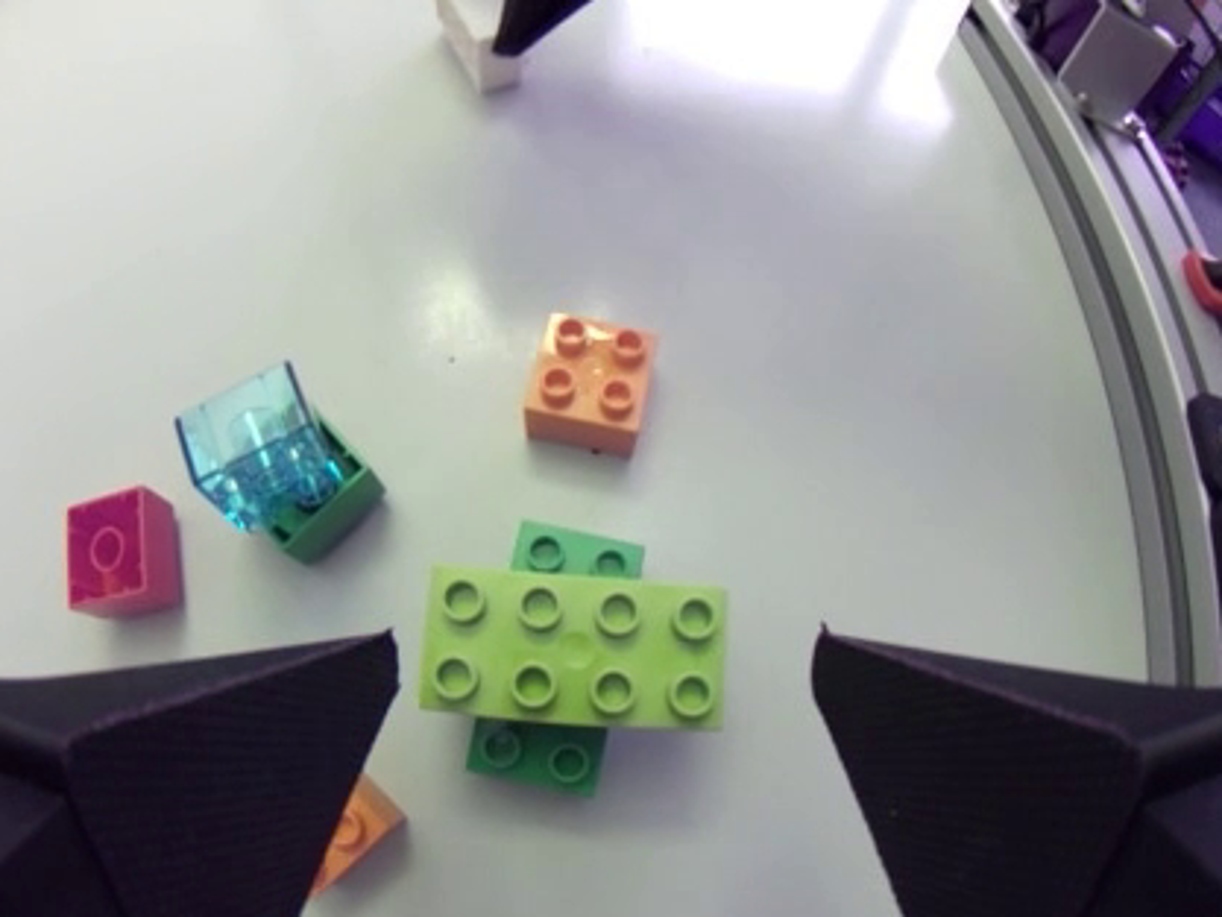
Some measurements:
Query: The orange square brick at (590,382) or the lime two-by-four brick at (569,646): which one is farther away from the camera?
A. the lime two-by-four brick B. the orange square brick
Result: B.
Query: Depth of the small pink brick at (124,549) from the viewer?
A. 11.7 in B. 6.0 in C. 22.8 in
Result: B.
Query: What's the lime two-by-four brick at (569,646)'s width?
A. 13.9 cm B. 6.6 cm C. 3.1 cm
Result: C.
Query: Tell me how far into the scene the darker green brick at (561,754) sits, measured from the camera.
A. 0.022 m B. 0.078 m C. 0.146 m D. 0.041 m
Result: C.
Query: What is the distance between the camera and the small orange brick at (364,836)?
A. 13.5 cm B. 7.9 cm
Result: A.
